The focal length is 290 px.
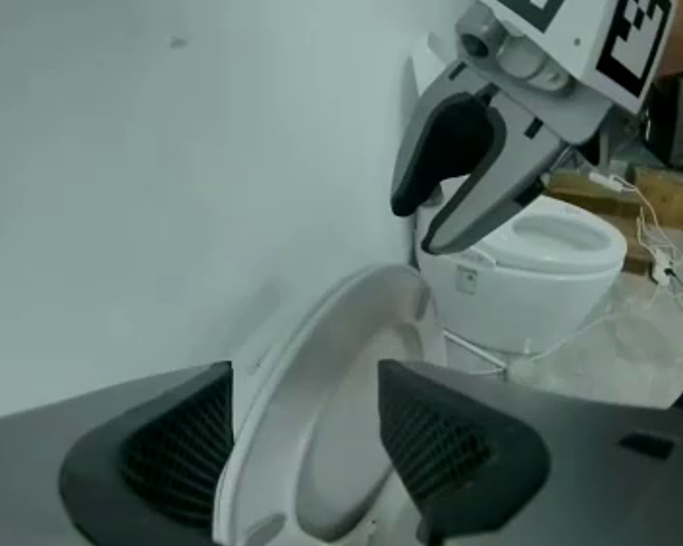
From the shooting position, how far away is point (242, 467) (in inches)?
6.66

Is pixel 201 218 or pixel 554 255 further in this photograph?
pixel 554 255

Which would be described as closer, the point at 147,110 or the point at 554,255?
the point at 147,110

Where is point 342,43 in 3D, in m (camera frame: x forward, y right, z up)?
(0.464, 0.012, 0.449)

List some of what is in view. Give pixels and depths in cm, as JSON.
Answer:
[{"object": "toilet seat", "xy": [315, 386], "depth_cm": 21.5}]

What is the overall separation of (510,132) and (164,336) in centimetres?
40.3

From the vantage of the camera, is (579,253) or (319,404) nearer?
(319,404)

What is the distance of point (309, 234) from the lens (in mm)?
525

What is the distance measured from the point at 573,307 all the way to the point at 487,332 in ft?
0.96

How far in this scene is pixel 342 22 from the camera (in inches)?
17.61

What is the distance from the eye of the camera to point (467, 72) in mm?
152

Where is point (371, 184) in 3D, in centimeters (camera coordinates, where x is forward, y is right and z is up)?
(67.5, 7.4, 21.1)

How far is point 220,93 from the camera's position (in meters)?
0.30

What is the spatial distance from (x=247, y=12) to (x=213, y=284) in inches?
15.37

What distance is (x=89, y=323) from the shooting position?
25.1cm

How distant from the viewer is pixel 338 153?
1.770 feet

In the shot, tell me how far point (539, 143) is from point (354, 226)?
532 mm

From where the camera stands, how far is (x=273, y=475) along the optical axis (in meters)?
0.20
